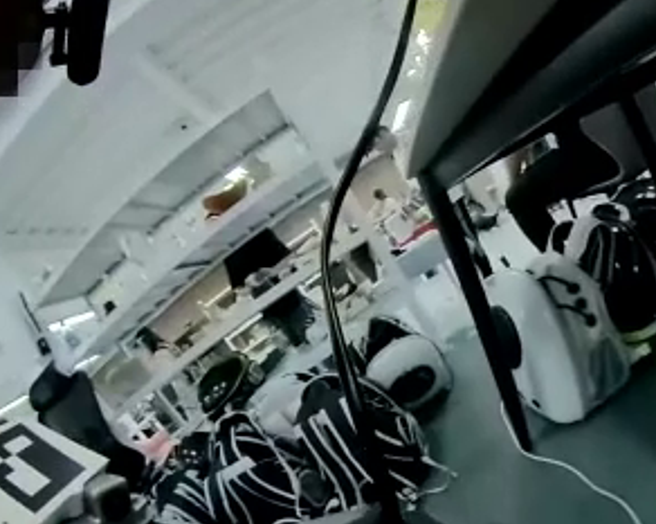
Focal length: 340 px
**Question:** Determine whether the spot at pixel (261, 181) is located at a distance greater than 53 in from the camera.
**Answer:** yes

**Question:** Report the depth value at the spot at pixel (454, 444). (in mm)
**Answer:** 908 mm.

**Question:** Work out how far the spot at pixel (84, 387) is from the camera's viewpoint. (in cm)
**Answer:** 161.6 cm, roughly.

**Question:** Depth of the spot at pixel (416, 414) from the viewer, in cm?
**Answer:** 122.7 cm.

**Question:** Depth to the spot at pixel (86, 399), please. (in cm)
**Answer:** That's 157.8 cm.

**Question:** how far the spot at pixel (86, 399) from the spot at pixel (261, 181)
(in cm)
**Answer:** Close to 144.2 cm.

